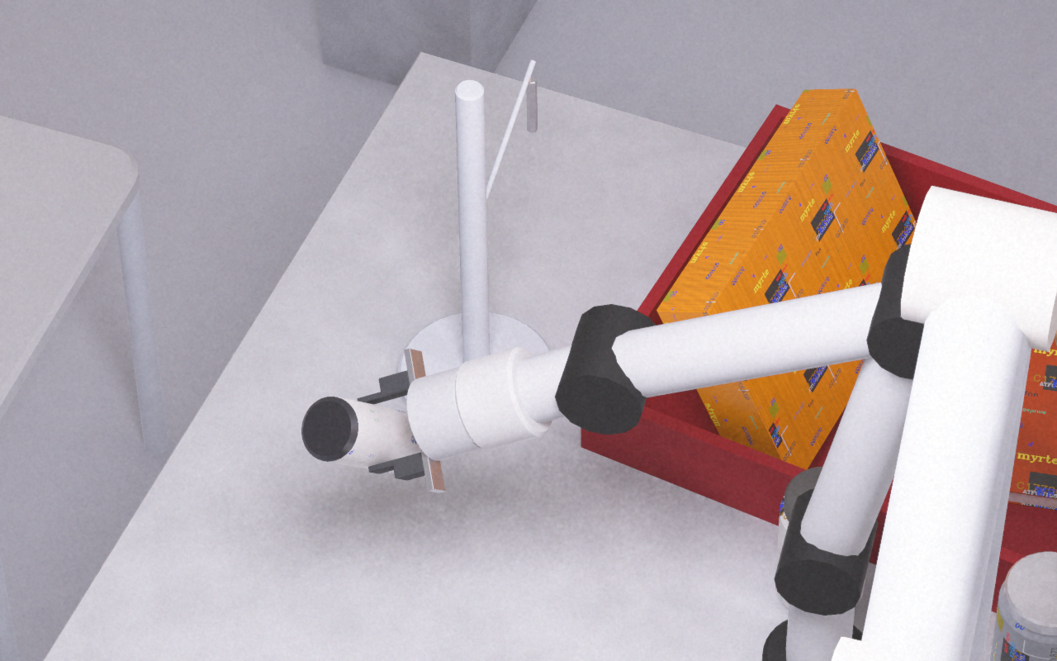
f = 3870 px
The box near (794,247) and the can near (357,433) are 0.48 m apart.
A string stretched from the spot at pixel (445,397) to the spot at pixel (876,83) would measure 1.78 m.
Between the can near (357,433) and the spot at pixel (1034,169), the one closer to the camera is the can near (357,433).
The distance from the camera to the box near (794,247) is 3.38 m.
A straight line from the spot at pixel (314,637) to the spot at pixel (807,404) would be 0.48 m long.
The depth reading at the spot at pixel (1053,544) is 3.37 m.
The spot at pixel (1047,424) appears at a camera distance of 3.44 m.
